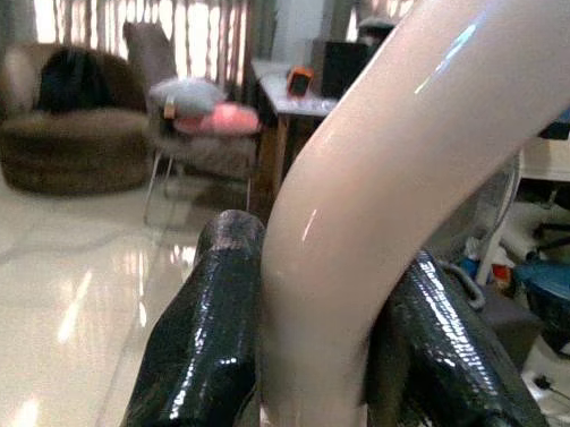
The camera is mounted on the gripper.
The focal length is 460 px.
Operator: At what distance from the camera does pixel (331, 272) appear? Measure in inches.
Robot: 2.6 inches
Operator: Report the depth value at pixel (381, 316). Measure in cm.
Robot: 7.5 centimeters
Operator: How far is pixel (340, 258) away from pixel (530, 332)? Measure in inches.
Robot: 44.7 inches
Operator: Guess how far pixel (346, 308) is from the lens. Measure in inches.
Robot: 2.7 inches
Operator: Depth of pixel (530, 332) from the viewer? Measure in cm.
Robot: 103.3 centimeters
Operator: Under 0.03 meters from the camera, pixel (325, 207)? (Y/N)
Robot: N
